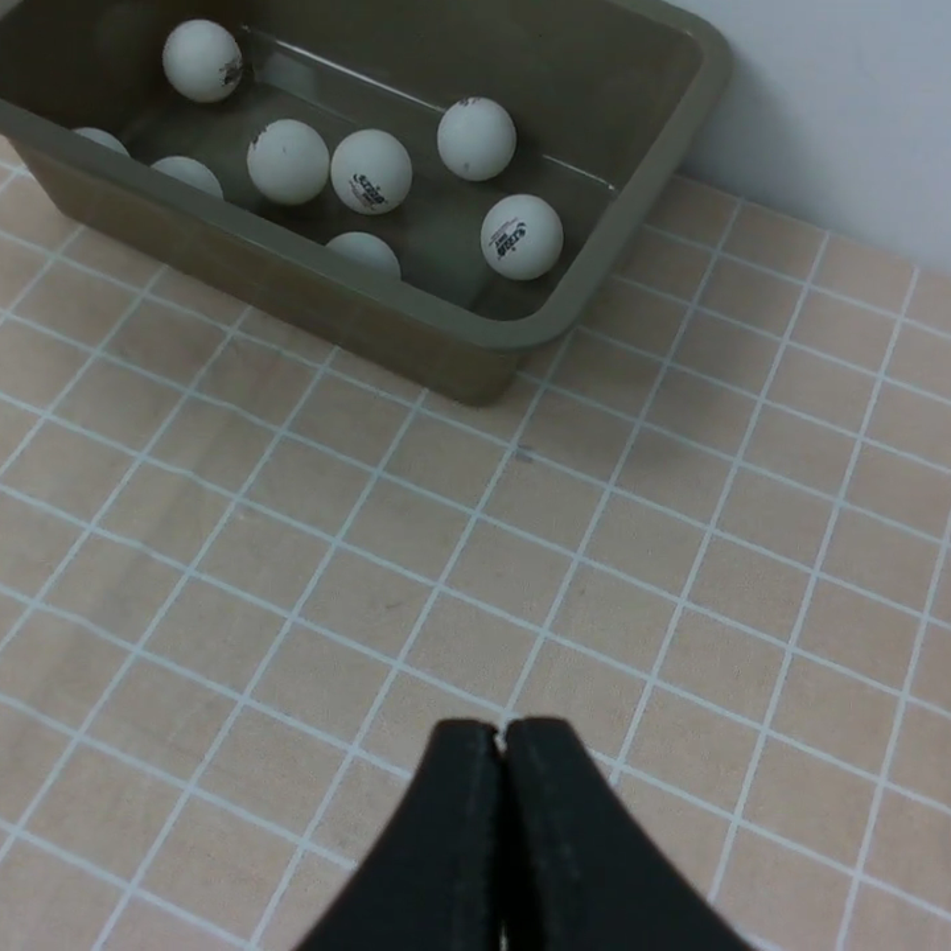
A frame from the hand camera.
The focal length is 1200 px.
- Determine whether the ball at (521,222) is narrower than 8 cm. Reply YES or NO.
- YES.
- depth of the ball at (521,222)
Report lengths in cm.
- 55.9 cm.
